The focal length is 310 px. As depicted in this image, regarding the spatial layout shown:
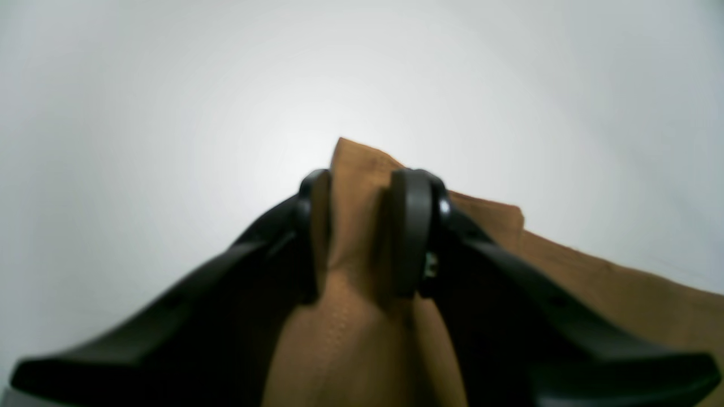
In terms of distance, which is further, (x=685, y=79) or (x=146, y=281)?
(x=685, y=79)

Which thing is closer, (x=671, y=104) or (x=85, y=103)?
(x=85, y=103)

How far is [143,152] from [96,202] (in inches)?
0.96

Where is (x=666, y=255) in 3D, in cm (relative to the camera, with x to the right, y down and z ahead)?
(16.1, 2.6, 16.3)

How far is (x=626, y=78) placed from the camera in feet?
0.595

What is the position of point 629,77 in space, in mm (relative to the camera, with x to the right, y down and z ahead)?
(157, -78, 182)

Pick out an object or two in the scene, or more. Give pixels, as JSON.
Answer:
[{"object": "T-shirt", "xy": [350, 339]}]

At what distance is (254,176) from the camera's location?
12.8cm

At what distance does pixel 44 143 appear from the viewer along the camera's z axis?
0.374 feet

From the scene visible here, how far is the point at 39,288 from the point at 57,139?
5.5 cm

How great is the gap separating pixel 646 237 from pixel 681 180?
0.047 metres

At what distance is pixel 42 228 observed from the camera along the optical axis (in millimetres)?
109

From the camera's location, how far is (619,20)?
0.189m

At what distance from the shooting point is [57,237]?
0.109m

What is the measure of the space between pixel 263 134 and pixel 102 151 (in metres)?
0.061

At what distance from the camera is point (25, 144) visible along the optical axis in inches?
4.42

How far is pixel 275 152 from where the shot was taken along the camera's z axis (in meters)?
0.131
